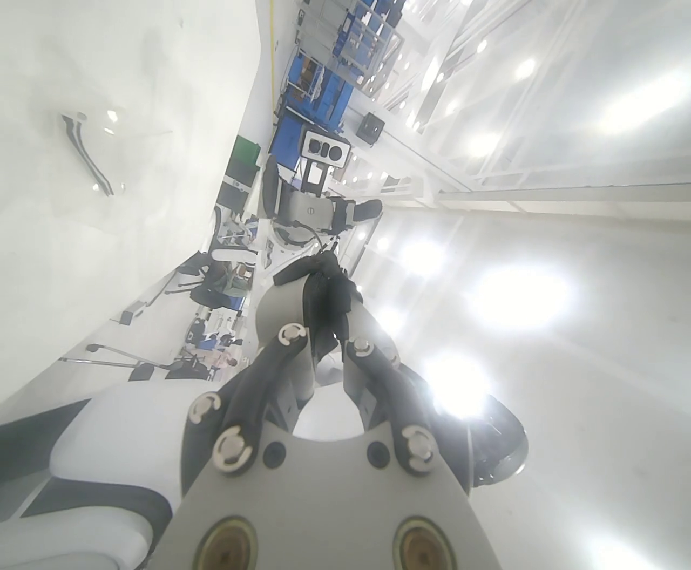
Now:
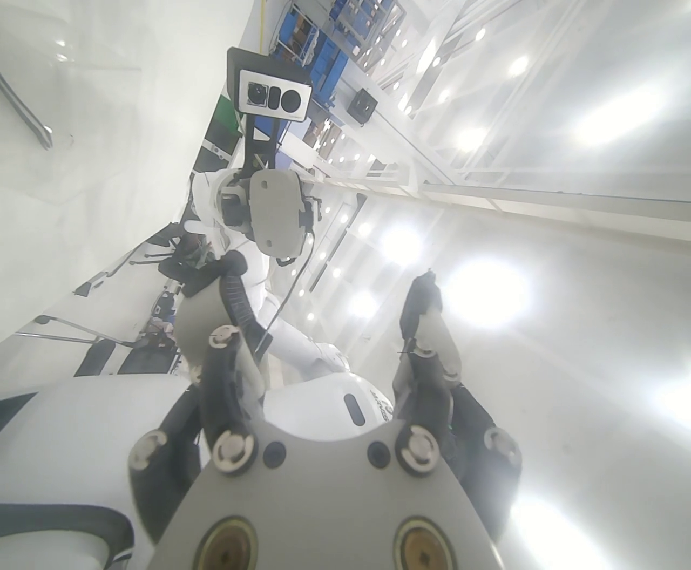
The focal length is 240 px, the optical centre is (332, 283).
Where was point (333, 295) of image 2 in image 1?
hidden
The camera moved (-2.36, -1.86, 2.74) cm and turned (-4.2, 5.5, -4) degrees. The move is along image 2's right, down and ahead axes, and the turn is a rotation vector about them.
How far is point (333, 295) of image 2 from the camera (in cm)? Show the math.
Same point in image 1: hidden, so can't triangulate
Depth ≈ 526.2 cm
